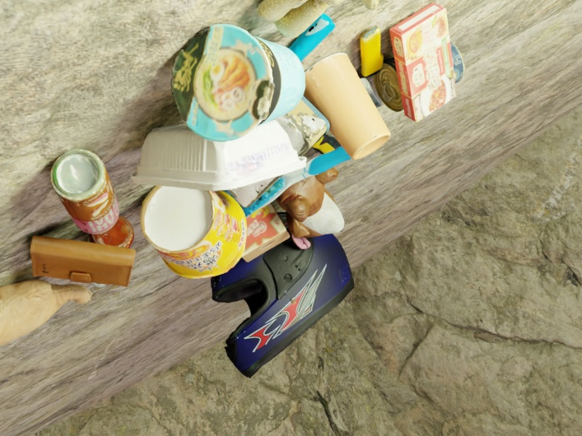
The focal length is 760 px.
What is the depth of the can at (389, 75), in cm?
109.1
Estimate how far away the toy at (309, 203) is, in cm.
132.3
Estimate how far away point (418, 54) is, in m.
0.996
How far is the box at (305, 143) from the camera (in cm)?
98.0
